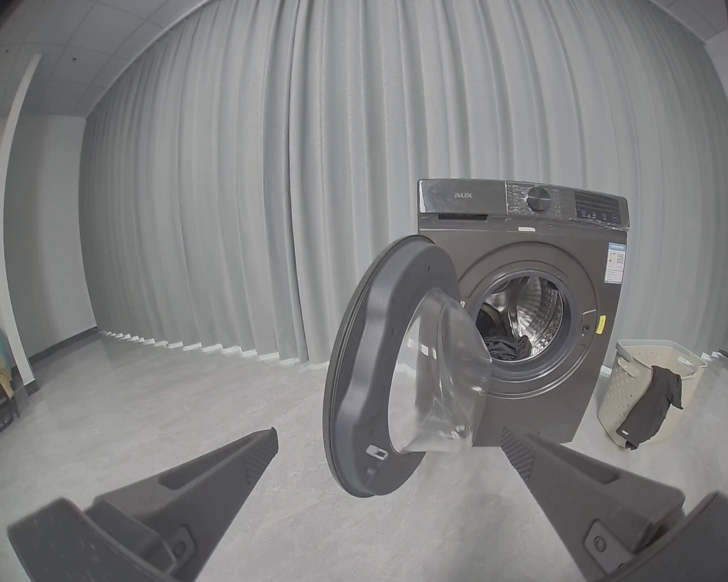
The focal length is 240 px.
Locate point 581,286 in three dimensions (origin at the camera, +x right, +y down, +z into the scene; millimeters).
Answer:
(577, -24, 482)

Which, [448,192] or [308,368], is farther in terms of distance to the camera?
[308,368]

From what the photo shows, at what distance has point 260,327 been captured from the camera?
138.3 cm

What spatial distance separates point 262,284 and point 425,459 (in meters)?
1.183

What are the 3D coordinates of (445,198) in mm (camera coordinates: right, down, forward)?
(193, -227, 535)

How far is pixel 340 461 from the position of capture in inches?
8.71

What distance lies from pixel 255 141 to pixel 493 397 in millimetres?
1597

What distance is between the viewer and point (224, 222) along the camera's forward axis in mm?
1283

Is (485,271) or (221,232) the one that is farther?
(221,232)

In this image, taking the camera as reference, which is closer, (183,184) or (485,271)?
(485,271)

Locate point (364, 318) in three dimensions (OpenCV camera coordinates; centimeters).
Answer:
(0.1, 3.0, 25.8)

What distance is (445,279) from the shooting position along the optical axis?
0.422 m

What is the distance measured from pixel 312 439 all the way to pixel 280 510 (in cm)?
30.4

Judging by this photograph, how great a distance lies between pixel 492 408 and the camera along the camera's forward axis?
0.616m

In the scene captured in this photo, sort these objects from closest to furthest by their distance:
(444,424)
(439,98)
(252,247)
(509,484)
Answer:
(444,424) < (509,484) < (439,98) < (252,247)

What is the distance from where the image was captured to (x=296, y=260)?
1228mm

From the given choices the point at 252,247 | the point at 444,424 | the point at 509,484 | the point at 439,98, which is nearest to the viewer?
the point at 444,424

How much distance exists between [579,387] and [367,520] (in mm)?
746

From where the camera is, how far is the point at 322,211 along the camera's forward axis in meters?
1.160

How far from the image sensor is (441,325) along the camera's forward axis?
33.1 centimetres

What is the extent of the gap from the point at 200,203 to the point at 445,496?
1865 mm

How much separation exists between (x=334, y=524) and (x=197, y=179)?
5.971 feet

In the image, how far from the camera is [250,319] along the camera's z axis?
142.0 cm
